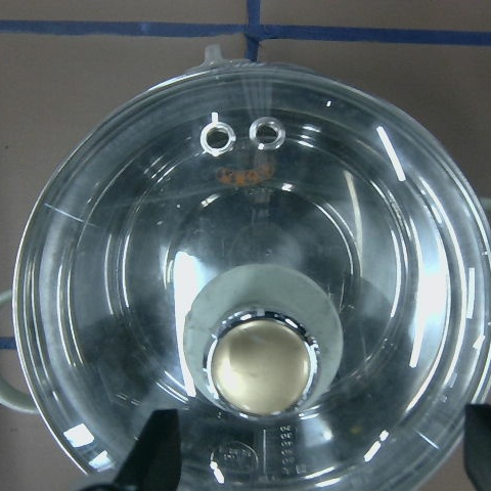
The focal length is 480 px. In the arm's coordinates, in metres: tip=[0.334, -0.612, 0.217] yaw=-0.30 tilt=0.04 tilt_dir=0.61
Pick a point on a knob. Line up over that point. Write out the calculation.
Knob: at (262, 366)
Going straight down, the gripper lands at: (312, 391)
Error right in the image ~ -0.019 m
Error up in the image ~ 0.011 m
Image right, in the arm's axes = (cos(yaw), sin(yaw)) = (cos(-0.30), sin(-0.30)) = (0.955, -0.296)
Image up, in the arm's axes = (-sin(yaw), cos(yaw)) = (0.296, 0.955)
Move = error right * image right + error up * image up = -0.019 * (0.955, -0.296) + 0.011 * (0.296, 0.955) = (-0.015, 0.016) m
Goal = tip + move = (0.334, -0.612) + (-0.015, 0.016) = (0.319, -0.596) m
Length of the move = sqrt((-0.015)**2 + 0.016**2) = 0.022 m
Already lined up (within 0.02 m)? 0.022 >= 0.02, so no
